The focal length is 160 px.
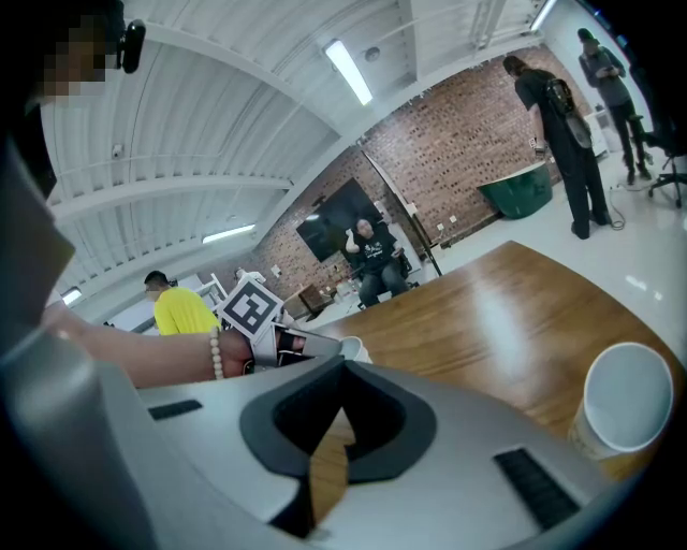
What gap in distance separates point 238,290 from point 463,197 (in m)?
3.15

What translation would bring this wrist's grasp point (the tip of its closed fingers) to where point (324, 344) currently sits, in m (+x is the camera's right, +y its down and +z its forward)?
(-0.019, 0.058, 0.134)

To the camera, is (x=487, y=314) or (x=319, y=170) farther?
(x=319, y=170)

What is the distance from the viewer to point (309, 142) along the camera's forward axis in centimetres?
246.5

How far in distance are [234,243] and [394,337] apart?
4.48 m

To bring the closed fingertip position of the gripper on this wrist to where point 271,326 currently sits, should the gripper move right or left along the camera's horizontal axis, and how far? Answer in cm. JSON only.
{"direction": "left", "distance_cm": 8.5}

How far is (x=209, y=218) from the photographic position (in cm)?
250.9

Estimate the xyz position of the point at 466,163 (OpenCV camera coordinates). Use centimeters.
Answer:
(201.4, -176.6, 191.9)

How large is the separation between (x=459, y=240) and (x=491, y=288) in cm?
278.3

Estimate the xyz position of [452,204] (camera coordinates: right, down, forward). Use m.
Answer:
(1.841, -1.140, 2.254)

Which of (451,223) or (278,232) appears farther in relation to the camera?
(278,232)

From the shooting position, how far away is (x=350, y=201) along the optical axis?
212.5cm

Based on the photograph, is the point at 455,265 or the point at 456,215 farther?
the point at 456,215

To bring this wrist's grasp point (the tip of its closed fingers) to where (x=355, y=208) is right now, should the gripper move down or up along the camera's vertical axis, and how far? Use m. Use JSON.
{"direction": "up", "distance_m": 0.944}

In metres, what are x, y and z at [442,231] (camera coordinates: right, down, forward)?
(1.743, -0.720, 2.467)

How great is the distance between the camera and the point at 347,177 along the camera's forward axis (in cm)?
276.6

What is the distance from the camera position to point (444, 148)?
1968mm

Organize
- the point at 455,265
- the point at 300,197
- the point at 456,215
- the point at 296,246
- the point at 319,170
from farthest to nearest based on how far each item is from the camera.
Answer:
the point at 296,246 > the point at 300,197 > the point at 319,170 > the point at 456,215 > the point at 455,265

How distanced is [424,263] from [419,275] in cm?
40.8

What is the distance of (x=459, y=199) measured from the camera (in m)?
2.17

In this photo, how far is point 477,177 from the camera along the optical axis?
6.321ft

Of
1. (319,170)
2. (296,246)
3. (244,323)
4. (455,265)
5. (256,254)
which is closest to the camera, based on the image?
(244,323)

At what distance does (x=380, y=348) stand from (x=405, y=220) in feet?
9.06

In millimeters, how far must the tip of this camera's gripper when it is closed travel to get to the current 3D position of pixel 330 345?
151

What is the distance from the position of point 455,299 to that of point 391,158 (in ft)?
9.61

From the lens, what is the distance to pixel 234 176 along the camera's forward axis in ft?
6.67

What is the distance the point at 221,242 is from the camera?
337.8cm
